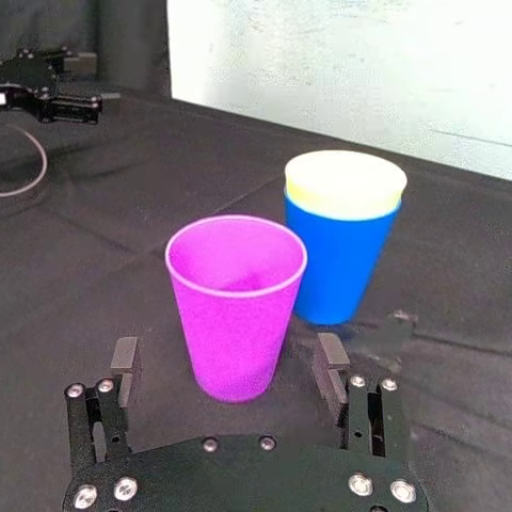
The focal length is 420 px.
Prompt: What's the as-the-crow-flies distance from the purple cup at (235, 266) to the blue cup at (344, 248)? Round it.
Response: ~6 cm

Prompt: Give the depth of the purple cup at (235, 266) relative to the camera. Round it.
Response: ~23 cm

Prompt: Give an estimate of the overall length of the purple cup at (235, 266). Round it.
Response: ~9 cm

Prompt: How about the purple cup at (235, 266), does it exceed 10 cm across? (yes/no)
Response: no

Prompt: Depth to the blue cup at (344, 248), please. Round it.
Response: ~22 cm

